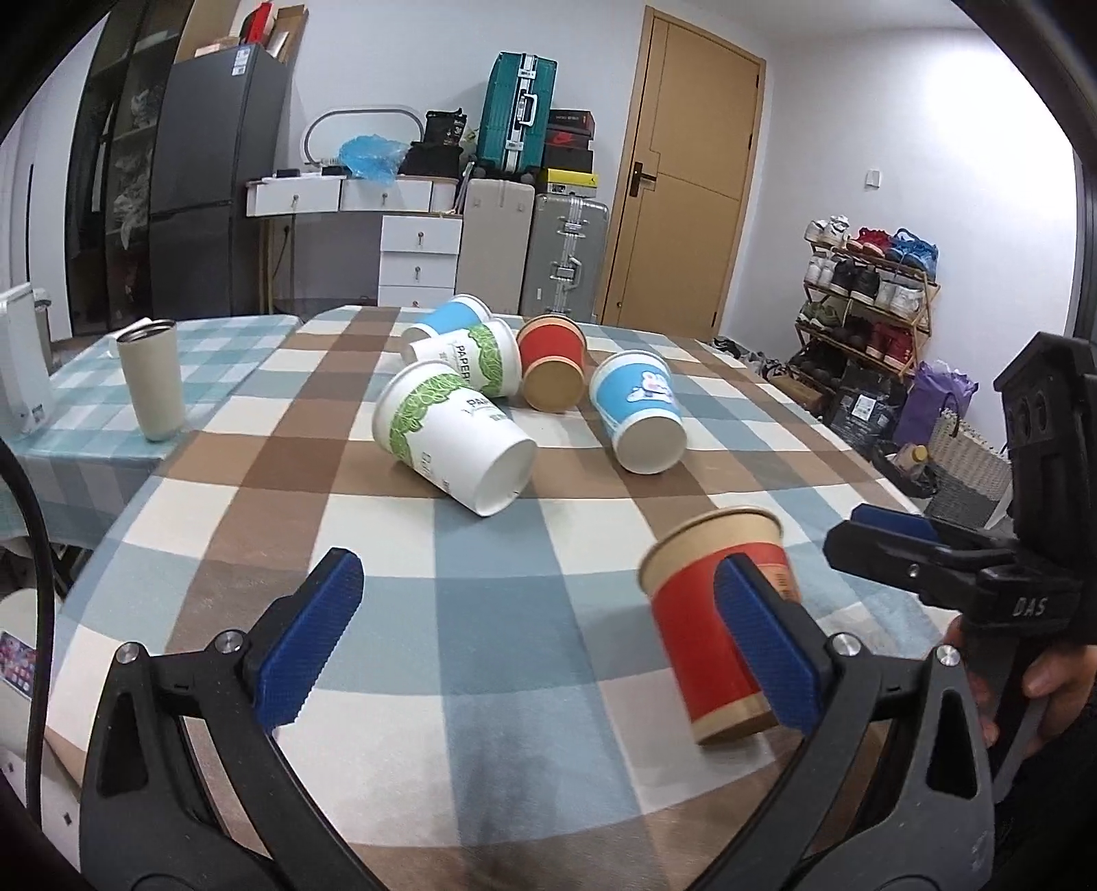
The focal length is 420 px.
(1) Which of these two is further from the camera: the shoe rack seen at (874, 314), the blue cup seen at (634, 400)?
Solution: the shoe rack
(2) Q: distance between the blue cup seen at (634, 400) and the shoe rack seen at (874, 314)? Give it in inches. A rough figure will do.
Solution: 82 in
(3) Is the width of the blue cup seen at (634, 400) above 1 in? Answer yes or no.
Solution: yes
